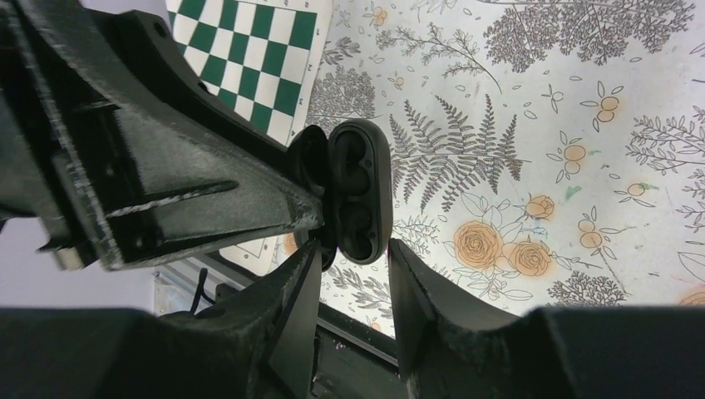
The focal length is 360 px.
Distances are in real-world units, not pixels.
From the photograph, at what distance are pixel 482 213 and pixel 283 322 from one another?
243mm

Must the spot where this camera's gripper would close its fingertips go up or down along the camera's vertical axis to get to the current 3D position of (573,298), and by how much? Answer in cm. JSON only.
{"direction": "down", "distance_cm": 4.9}

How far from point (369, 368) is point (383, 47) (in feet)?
1.04

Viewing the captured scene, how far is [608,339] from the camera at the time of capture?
0.03 m

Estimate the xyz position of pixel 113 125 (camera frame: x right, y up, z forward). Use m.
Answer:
(-0.091, 0.029, 0.133)

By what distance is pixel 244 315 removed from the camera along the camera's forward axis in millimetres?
73

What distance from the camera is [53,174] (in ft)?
0.43

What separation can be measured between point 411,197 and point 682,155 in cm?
18.7

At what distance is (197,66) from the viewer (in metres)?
0.49

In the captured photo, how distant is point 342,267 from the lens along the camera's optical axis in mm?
383

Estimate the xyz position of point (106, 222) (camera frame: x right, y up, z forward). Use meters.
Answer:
(-0.092, -0.007, 0.132)

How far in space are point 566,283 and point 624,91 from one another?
5.31 inches

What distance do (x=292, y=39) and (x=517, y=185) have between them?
0.29 m

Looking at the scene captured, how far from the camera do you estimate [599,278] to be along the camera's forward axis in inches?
9.62

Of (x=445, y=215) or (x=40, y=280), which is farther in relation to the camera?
(x=40, y=280)

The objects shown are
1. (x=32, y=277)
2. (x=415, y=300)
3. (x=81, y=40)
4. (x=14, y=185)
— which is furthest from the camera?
(x=32, y=277)

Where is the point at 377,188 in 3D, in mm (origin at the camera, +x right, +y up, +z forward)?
(9, 6, 152)

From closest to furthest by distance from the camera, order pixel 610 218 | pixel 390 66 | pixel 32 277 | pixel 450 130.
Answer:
pixel 610 218, pixel 450 130, pixel 390 66, pixel 32 277

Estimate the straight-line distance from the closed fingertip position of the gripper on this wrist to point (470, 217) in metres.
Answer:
0.17

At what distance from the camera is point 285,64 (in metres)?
0.41

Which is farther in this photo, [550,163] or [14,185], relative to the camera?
[550,163]

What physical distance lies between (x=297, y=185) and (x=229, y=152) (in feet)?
0.09

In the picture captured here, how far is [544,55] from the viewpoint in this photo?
0.26m

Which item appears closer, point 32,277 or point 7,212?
point 7,212

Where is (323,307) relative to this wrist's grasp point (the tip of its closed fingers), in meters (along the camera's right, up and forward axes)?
(-0.035, -0.098, 0.255)

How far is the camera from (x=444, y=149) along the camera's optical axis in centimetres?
30.6

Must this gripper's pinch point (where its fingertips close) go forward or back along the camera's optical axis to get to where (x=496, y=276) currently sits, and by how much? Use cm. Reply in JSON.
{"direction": "forward", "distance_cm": 13.7}
